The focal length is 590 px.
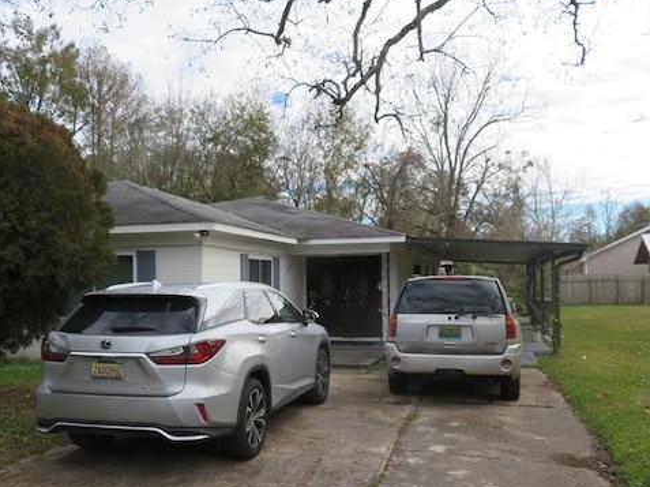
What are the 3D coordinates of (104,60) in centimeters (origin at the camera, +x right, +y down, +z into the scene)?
(-1075, -886, 2882)

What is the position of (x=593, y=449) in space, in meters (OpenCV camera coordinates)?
(2.61, 2.00, 5.74)

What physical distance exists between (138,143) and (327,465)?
1039 inches

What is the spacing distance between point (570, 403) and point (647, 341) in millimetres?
8814

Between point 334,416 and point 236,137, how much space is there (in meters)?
25.5

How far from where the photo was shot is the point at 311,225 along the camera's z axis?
50.7 feet

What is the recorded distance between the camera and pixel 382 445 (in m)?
5.78

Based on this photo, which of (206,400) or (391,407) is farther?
(391,407)

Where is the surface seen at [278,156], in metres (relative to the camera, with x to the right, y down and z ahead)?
(-2.54, -4.73, 32.39)

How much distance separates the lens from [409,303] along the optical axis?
8.03 meters

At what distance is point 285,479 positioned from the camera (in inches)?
187

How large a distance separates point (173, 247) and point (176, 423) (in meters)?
6.54

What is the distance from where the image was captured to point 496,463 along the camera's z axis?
17.3ft

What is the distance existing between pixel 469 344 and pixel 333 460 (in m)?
3.01

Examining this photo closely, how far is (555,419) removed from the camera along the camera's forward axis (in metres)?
6.93

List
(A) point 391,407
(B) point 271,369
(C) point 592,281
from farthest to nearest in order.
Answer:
(C) point 592,281, (A) point 391,407, (B) point 271,369

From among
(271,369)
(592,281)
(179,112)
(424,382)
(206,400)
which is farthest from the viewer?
(592,281)

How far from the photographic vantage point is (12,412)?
21.9ft

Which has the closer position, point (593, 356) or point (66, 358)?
point (66, 358)

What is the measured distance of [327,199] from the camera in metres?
33.0

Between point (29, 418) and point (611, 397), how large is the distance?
24.2 ft

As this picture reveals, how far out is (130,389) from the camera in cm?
458

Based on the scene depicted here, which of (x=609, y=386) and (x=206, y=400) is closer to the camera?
(x=206, y=400)
